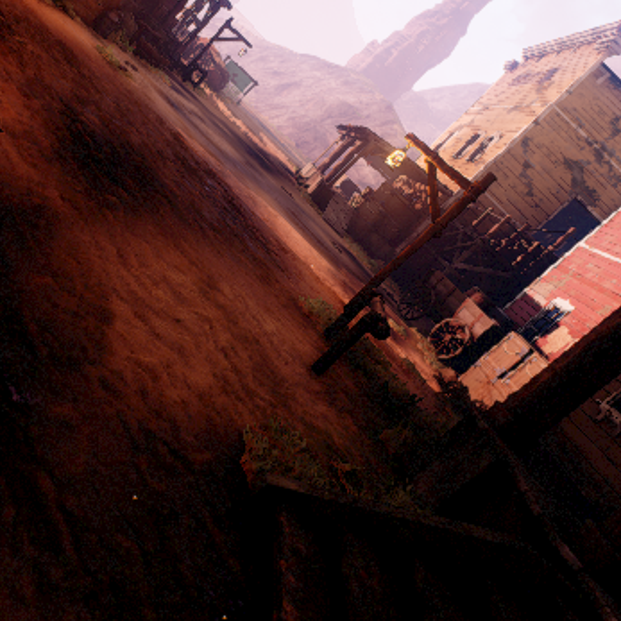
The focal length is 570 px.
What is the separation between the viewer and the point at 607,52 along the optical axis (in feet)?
73.1

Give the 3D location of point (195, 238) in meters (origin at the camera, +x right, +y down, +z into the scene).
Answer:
(-1.34, -0.84, 6.54)

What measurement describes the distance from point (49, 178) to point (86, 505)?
3001 mm

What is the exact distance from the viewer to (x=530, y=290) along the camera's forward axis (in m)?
18.9

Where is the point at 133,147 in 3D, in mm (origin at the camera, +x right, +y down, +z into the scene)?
(-2434, -2237, 7393)

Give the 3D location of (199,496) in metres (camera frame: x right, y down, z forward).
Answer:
(-0.60, 0.96, 3.14)

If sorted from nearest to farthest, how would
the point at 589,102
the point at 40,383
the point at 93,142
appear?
the point at 40,383, the point at 93,142, the point at 589,102

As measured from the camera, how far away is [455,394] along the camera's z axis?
440 inches

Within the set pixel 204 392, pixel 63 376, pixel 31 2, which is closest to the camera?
pixel 63 376

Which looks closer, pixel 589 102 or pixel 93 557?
pixel 93 557

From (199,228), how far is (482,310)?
10828mm

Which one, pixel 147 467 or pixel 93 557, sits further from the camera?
pixel 147 467

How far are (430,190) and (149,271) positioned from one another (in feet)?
22.6

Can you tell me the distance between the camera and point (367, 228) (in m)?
24.0

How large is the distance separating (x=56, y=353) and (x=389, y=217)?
2233 centimetres

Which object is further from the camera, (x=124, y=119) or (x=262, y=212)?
(x=262, y=212)

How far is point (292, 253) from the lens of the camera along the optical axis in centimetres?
1106

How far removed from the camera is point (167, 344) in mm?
4071

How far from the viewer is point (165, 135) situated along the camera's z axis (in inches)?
395

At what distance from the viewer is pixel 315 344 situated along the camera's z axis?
731 centimetres

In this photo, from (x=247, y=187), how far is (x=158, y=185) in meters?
6.23

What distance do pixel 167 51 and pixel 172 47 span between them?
296 centimetres

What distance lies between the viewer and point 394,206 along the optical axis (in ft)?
79.2
